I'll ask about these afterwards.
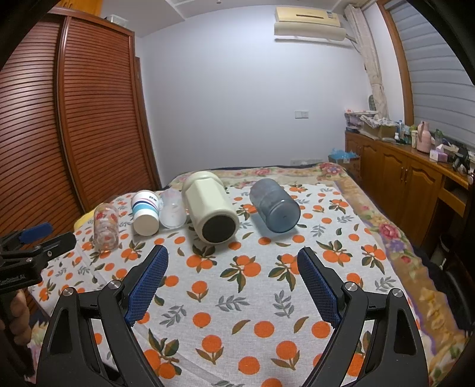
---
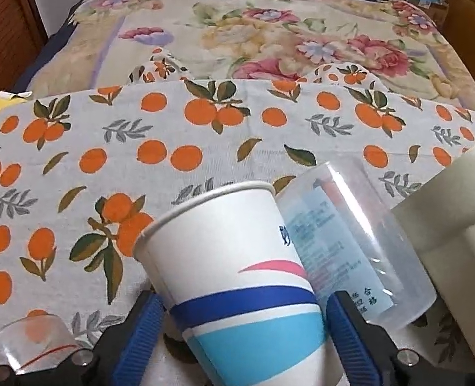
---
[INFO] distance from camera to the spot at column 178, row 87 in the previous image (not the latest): 190 centimeters
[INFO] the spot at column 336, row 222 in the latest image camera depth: 12 centimeters
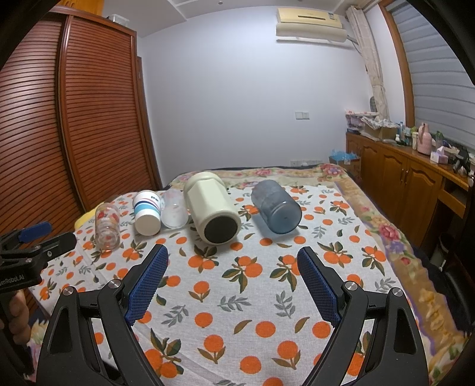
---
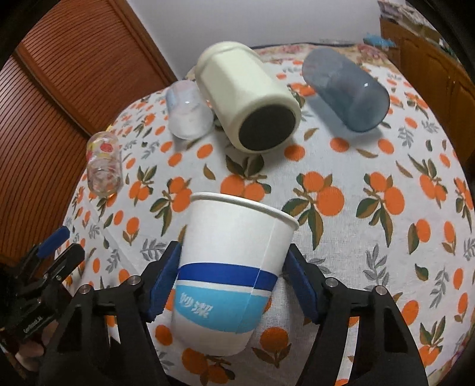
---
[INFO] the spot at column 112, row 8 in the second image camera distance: 80 centimeters
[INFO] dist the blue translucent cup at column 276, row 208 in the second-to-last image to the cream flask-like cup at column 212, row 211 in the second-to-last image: 10 centimeters
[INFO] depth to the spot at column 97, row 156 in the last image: 20 centimeters
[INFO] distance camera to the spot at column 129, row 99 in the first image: 105 centimeters
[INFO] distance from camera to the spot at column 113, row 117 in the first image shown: 91 centimeters
